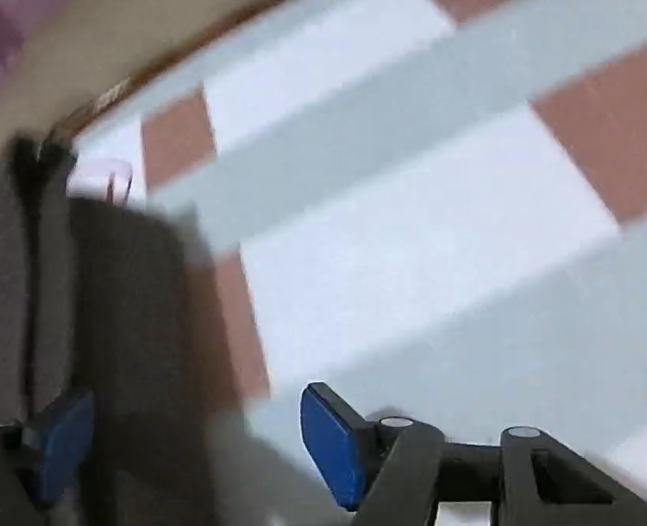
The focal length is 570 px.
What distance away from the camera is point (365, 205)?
24.3 centimetres

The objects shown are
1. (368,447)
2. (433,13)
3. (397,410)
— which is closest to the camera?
(368,447)

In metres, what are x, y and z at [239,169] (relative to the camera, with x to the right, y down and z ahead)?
(-0.041, -0.046, 0.284)

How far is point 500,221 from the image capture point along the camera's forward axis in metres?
0.215

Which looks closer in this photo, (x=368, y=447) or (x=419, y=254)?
(x=368, y=447)

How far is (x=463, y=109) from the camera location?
24.8cm

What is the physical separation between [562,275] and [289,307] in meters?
0.106

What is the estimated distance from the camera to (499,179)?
8.81 inches

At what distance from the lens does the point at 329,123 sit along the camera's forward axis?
0.276m

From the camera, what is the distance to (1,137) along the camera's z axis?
0.372 m

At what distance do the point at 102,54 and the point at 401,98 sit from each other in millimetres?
208

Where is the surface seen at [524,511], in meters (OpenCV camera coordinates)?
(0.029, 0.033, 0.071)

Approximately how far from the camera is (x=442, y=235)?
8.73 inches

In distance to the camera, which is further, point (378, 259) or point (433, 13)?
point (433, 13)

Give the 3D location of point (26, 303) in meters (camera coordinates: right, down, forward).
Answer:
(-0.102, 0.014, 0.183)

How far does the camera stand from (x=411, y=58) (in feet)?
0.909

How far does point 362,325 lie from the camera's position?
8.49 inches

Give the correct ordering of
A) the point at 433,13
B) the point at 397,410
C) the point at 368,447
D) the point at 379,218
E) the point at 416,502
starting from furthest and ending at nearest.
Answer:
1. the point at 433,13
2. the point at 379,218
3. the point at 397,410
4. the point at 368,447
5. the point at 416,502

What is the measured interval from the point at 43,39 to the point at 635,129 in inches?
13.26

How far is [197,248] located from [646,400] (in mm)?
201

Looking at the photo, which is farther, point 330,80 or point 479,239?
point 330,80

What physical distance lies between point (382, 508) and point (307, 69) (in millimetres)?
268
